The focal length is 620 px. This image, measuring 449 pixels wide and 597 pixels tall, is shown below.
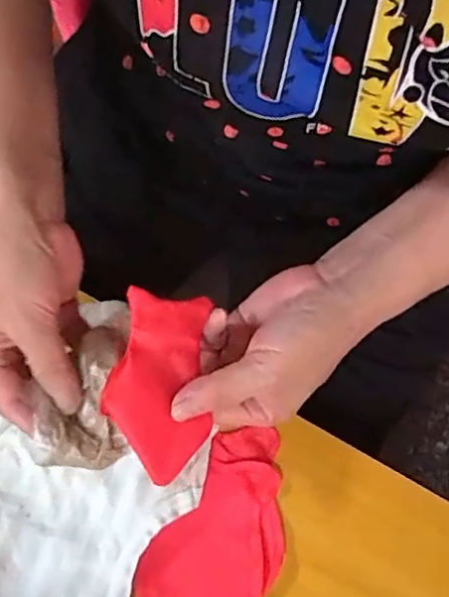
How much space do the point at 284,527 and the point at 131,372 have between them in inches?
6.22

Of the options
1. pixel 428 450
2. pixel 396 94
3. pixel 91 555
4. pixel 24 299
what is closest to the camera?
pixel 396 94

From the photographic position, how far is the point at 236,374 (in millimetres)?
340

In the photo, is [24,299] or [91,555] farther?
[91,555]

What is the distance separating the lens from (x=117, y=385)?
0.332 metres

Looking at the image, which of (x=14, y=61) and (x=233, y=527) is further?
(x=233, y=527)

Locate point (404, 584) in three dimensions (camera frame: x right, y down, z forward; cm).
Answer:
(11.5, 18.4, 40.3)

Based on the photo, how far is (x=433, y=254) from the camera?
342 mm

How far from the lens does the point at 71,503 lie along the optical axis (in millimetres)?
404

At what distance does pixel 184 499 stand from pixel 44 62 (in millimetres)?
281

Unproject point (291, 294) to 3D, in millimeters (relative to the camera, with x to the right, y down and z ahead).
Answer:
(39, -3, 366)

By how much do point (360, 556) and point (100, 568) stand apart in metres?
0.168

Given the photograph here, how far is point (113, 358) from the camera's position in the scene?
346 mm

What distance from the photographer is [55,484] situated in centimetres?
40.5

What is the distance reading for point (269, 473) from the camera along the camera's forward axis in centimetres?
40.6

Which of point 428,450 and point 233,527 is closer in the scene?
point 233,527

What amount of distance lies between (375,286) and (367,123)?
0.090 metres

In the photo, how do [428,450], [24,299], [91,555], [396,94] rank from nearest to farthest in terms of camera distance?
[396,94], [24,299], [91,555], [428,450]

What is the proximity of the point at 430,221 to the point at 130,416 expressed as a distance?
0.200 m

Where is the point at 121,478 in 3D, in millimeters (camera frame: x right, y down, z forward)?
(-67, 117, 400)

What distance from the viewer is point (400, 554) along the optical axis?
0.406m

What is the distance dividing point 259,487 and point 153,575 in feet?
0.289

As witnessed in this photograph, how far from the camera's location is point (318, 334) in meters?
0.340
